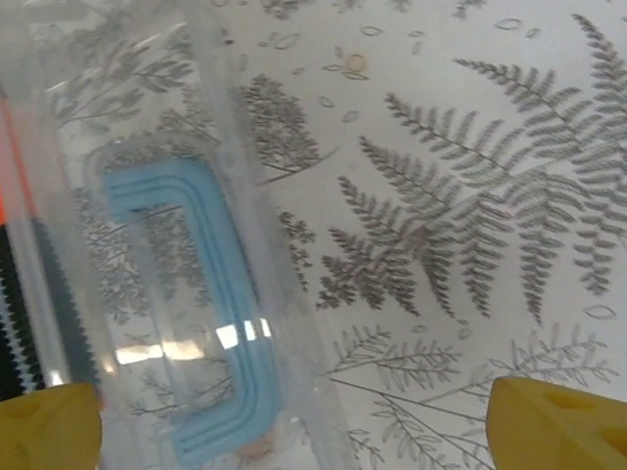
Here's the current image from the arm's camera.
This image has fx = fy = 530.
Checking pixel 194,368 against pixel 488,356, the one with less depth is pixel 488,356.
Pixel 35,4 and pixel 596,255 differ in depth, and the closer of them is pixel 596,255.
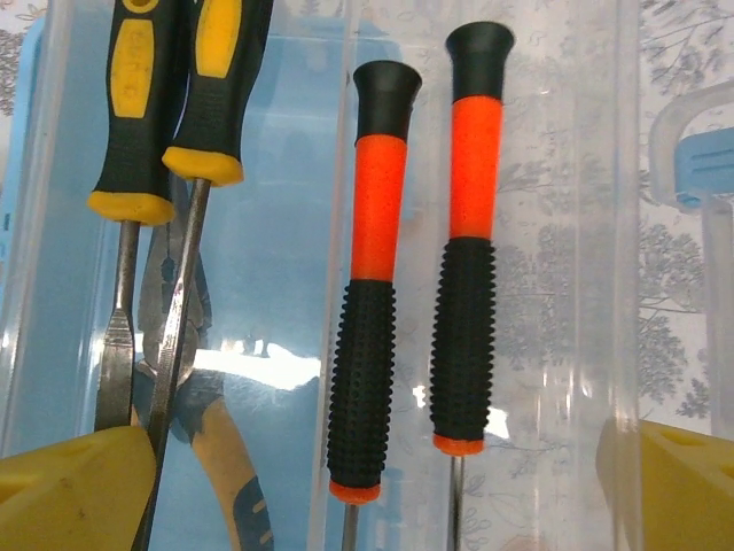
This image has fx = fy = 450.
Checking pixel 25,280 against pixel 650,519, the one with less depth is pixel 650,519.
